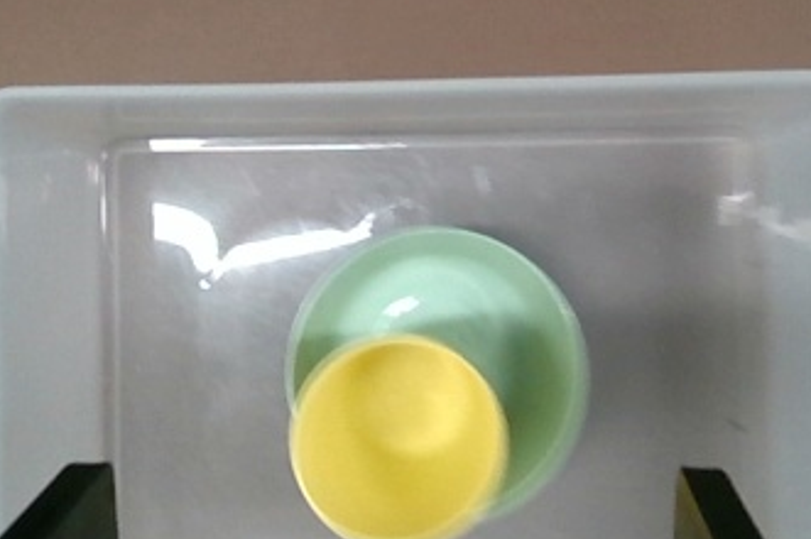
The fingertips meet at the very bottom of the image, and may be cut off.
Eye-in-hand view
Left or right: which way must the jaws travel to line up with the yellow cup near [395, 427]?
Left
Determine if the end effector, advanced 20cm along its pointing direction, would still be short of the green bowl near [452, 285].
Yes
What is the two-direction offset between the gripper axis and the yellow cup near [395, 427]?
13mm to the left; 52mm down
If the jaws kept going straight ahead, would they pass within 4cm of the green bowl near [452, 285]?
Yes
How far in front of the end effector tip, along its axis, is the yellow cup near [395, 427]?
~187mm
